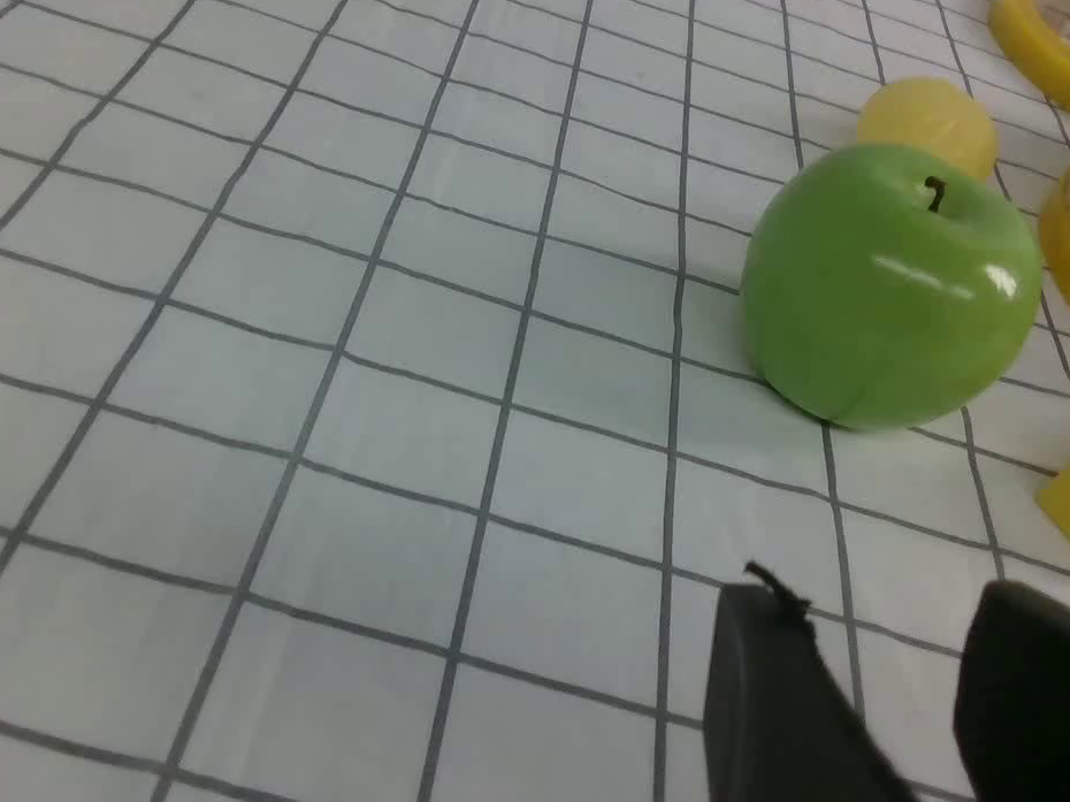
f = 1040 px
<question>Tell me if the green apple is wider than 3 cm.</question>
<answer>yes</answer>
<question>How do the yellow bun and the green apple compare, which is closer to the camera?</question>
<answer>green apple</answer>
